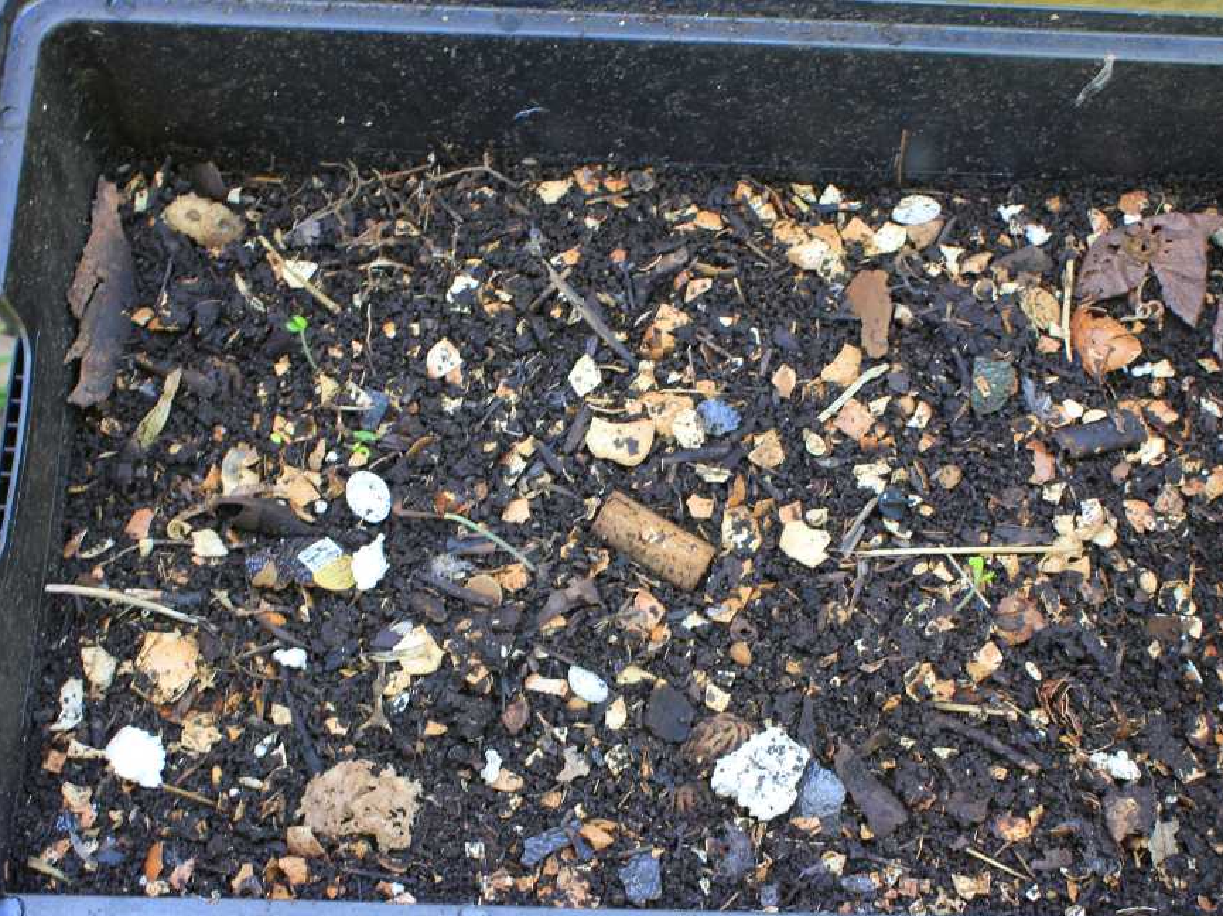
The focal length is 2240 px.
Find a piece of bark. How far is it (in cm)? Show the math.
Pixel: (101, 300)
Endpoints: (91, 406), (109, 181)
Span in the image = √((109 - 91)² + (406 - 181)²) = 226 px
Physical span ≈ 8.3 cm
Depth = focal length × physical span / span in the image = 2240 × 8.3 / 226 = 82.3 cm
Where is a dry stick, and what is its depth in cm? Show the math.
Pixel: (957, 552)
Endpoints: (854, 553), (1066, 549)
Span in the image = √((1066 - 854)² + (553 - 549)²) = 212 px
Physical span ≈ 7.6 cm
Depth = focal length × physical span / span in the image = 2240 × 7.6 / 212 = 80.3 cm
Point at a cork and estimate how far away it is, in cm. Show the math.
Pixel: (653, 542)
Endpoints: (601, 509), (704, 573)
Span in the image = √((704 - 601)² + (573 - 509)²) = 121 px
Physical span ≈ 4.4 cm
Depth = focal length × physical span / span in the image = 2240 × 4.4 / 121 = 81.5 cm
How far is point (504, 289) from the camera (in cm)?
84.6
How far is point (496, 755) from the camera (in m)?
0.784
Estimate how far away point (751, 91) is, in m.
0.832
